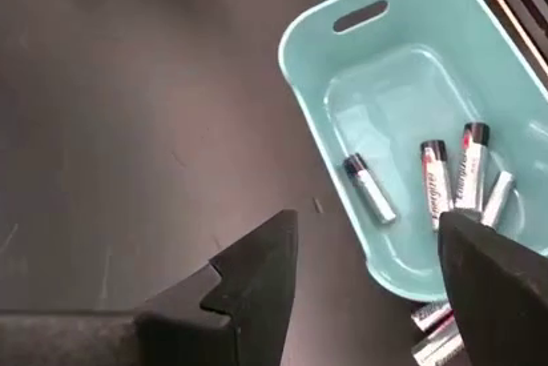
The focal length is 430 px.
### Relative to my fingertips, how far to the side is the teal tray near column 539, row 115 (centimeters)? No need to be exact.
Close to 9 centimeters right.

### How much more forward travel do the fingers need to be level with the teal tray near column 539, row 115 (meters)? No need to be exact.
0.10 meters forward.

